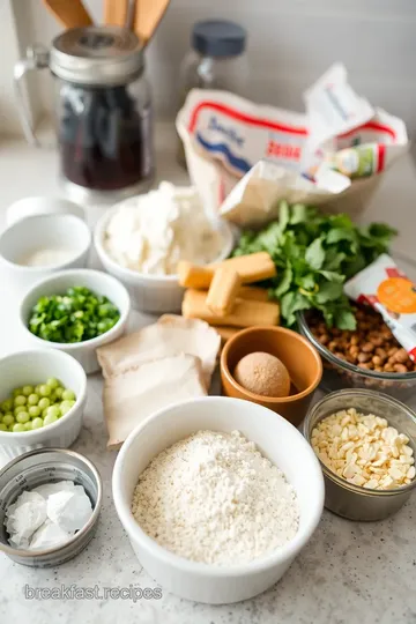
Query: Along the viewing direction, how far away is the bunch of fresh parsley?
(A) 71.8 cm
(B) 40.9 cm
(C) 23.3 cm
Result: (A)
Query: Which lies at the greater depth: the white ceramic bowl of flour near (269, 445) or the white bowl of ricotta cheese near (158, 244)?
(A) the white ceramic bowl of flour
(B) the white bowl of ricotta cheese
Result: (B)
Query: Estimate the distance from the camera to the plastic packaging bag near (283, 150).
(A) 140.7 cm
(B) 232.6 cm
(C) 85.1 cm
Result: (C)
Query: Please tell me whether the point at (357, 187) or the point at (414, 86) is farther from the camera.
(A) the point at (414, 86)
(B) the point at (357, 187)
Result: (A)
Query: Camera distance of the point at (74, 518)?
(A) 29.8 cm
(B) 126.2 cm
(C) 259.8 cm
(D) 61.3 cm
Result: (D)
